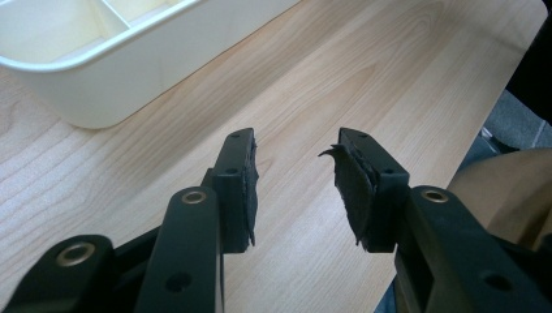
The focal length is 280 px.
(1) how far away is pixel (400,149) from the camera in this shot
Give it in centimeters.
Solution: Approximately 24.7 cm.
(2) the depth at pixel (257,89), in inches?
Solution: The camera is 8.8 in from pixel (257,89).
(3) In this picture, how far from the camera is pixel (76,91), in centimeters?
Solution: 13.1 cm from the camera.
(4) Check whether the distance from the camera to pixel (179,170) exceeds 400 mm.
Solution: No
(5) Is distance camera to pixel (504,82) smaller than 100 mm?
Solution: No
